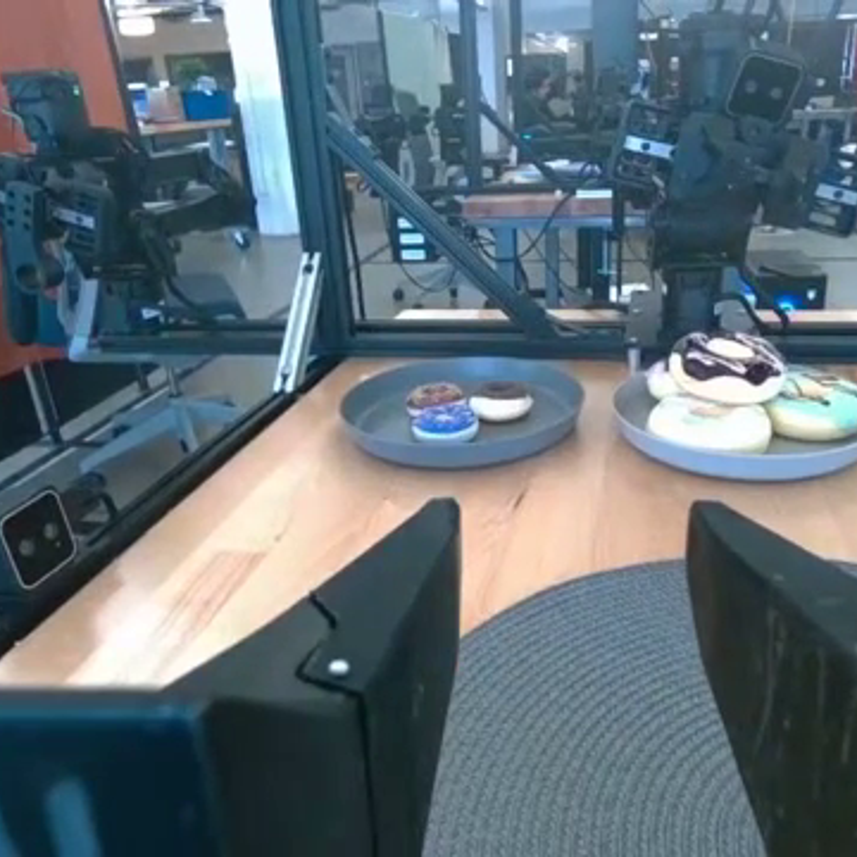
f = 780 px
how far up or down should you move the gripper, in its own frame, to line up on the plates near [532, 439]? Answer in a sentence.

Move the gripper 14.1 centimetres down.

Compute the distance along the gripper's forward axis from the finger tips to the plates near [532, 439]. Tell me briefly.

About 40.7 centimetres, forward only.

